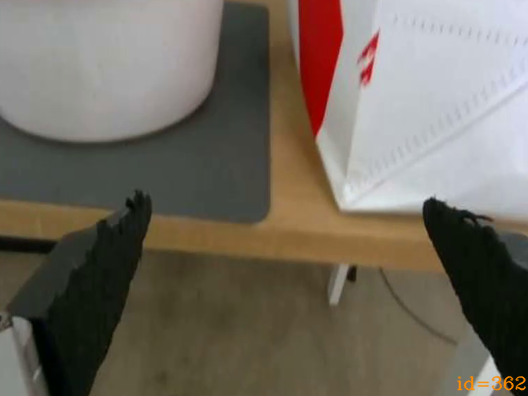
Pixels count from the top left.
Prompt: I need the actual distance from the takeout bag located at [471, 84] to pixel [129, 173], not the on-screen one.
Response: 21.9 centimetres

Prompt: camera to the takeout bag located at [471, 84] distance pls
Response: 17.9 centimetres

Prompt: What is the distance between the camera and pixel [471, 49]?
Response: 17.2 centimetres

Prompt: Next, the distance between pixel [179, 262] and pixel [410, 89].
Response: 109.9 centimetres

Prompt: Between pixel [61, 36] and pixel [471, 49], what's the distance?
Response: 22.8 centimetres

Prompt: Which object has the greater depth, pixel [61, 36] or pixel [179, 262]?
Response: Pixel [179, 262]

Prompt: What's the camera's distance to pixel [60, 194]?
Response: 22.2 centimetres

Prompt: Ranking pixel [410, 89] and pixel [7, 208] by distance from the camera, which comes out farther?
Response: Pixel [7, 208]

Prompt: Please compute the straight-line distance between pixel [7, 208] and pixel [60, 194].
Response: 3.2 centimetres

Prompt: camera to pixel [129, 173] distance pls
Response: 24.1 centimetres

